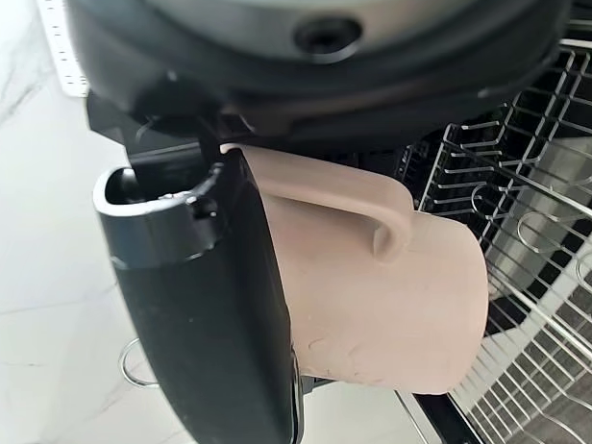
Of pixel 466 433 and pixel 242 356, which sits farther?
pixel 466 433

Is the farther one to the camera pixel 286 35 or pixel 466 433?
pixel 466 433

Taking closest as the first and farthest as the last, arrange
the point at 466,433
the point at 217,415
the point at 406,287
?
the point at 217,415, the point at 406,287, the point at 466,433

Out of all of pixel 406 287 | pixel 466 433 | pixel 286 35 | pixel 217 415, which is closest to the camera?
pixel 286 35

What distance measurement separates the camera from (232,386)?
0.066 meters

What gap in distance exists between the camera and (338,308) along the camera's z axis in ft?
0.324

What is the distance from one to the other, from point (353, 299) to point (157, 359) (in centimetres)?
6.3

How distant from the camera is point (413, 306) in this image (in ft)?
0.332

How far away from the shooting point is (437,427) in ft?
1.384

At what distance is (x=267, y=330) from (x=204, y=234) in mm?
29

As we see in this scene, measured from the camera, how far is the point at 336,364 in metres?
0.101

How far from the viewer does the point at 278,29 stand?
45 mm

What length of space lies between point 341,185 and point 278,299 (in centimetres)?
3.6

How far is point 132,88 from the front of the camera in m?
0.051

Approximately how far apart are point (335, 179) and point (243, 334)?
0.048m

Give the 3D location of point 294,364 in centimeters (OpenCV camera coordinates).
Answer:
(0.0, 4.4, 8.8)

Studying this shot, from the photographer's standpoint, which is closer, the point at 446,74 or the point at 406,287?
the point at 446,74

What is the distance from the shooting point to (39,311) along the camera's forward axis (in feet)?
1.954

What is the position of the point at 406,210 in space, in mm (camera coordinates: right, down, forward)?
(33, -3, 88)

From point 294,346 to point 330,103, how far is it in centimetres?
7.8

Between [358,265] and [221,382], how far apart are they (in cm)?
5.7

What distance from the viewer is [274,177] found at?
0.081 metres

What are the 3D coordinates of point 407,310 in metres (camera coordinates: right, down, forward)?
(0.040, 0.031, 0.101)
